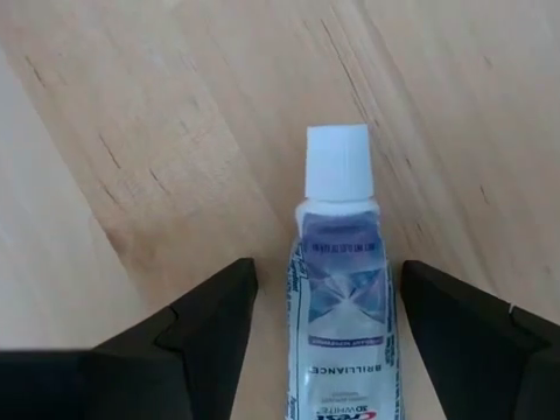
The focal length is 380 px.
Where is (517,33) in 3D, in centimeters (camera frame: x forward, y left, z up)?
(9.2, -5.9, 4.4)

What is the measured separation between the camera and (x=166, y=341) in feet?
0.21

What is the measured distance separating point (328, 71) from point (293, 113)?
14 millimetres

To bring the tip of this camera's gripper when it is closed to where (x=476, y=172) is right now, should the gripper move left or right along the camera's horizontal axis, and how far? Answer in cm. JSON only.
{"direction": "right", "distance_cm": 3.6}

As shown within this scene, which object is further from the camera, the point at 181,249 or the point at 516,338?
the point at 181,249

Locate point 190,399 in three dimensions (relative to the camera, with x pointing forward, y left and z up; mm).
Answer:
(63, 15, -32)

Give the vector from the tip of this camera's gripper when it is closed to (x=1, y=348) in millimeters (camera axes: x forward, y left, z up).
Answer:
(2, 95, -20)

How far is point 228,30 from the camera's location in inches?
3.78

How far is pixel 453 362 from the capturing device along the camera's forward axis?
77 millimetres

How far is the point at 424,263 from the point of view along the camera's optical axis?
10.0 cm

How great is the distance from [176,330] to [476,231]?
78 mm

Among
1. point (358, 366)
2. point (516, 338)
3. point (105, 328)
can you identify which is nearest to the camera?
point (516, 338)

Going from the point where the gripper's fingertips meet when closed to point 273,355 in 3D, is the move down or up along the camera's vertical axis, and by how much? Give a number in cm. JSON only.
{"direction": "down", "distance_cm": 2.0}

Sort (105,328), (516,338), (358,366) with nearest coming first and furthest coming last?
(516,338)
(358,366)
(105,328)

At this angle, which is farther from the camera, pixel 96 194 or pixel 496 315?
pixel 96 194

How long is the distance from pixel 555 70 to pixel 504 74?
1.3 centimetres

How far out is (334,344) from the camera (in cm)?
8.4

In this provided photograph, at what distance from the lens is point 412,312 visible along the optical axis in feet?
0.32

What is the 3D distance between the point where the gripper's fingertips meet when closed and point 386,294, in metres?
0.03

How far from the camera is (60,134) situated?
0.10 metres

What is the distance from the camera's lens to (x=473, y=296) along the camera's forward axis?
77 millimetres

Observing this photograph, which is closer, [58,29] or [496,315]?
[496,315]

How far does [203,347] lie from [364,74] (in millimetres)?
74

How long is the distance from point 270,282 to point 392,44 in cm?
6.9

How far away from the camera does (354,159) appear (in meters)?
0.09

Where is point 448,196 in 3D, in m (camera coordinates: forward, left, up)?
(0.097, -0.044, 0.003)
